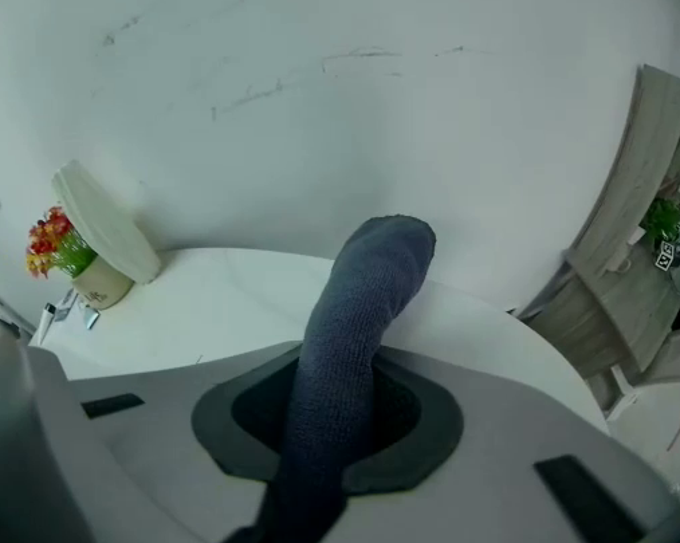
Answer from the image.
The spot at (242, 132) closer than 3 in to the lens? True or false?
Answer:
false
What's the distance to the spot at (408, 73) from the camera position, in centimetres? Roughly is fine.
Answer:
15
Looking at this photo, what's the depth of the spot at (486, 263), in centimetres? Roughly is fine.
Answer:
40
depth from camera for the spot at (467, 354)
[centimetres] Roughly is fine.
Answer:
14
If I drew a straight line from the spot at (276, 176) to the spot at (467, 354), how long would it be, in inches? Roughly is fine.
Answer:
11
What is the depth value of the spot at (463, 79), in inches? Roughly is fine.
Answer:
6
